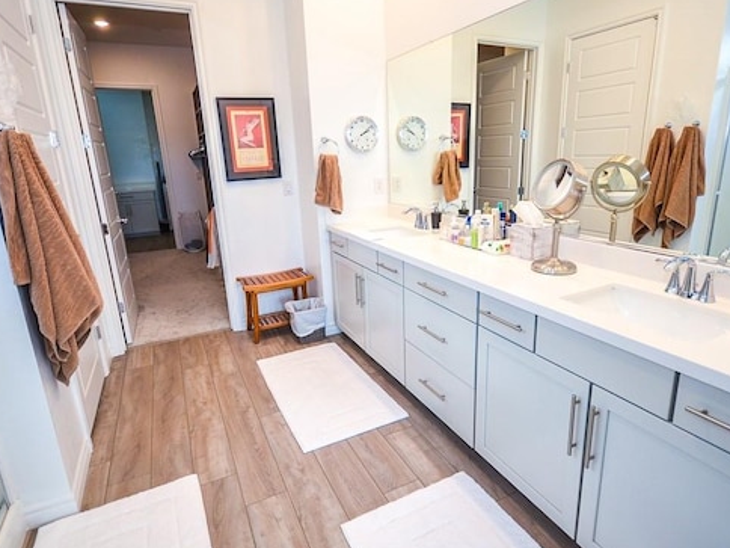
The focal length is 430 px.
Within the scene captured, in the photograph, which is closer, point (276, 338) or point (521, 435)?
point (521, 435)

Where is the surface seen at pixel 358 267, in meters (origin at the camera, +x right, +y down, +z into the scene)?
(-0.04, -0.04, 2.84)

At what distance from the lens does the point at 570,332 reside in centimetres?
132

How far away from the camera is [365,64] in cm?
309

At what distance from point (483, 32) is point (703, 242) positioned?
1.54 m

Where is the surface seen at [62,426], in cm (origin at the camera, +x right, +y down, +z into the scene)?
(-123, 62, 180)

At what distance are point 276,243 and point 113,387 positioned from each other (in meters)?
1.50

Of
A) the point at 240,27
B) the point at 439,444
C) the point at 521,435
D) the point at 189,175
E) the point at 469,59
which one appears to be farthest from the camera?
the point at 189,175

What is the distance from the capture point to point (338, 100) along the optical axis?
3.05 meters

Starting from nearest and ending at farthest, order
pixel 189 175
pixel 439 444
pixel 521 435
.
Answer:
pixel 521 435, pixel 439 444, pixel 189 175

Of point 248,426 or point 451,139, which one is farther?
point 451,139

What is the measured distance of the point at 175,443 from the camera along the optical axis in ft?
7.21

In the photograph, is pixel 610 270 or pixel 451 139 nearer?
pixel 610 270

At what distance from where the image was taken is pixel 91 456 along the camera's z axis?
210 centimetres

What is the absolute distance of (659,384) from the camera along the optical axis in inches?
43.1

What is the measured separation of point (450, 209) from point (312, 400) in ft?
4.77

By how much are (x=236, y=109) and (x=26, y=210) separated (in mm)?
1976

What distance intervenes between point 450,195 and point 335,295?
115cm

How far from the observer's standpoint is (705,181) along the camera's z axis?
1.49m

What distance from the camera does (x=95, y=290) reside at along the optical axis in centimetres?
164

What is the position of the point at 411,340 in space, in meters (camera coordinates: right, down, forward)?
(0.25, 0.36, 2.32)

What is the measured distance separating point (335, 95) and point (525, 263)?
1.87m

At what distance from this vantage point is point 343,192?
3198 millimetres
